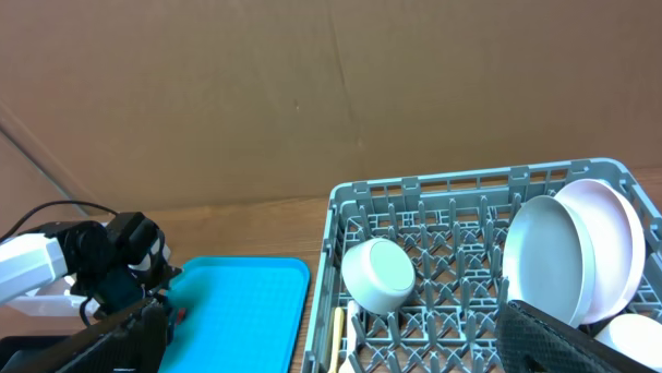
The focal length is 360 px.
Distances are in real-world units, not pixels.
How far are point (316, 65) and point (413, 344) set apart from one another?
1.576 ft

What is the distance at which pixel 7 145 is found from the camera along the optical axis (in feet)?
2.94

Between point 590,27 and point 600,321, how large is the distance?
1.364 feet

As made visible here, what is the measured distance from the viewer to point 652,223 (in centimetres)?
48.7

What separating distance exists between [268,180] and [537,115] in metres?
0.56

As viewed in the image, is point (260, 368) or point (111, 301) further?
point (260, 368)

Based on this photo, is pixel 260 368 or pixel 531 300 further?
pixel 260 368

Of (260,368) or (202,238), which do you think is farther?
(202,238)

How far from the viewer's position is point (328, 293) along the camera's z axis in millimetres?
559

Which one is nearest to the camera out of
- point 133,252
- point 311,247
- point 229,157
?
point 133,252

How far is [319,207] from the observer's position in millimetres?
812

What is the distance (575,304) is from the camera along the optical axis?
15.16 inches

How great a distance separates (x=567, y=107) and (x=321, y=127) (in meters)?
0.44

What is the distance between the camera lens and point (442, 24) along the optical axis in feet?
1.79

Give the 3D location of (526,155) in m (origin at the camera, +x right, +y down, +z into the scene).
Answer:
(0.381, -0.061, 0.688)

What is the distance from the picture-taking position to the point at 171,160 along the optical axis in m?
0.84

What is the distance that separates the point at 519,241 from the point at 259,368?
0.45 meters

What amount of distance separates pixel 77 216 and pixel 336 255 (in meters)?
0.90

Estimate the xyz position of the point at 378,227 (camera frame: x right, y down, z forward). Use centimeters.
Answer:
(9.5, 8.1, 70.2)

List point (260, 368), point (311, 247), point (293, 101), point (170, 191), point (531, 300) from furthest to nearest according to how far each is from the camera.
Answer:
point (170, 191) → point (311, 247) → point (293, 101) → point (260, 368) → point (531, 300)

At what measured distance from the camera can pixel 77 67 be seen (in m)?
0.70

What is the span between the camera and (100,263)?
0.47m

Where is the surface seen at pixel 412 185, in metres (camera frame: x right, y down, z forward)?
(0.153, -0.001, 0.664)
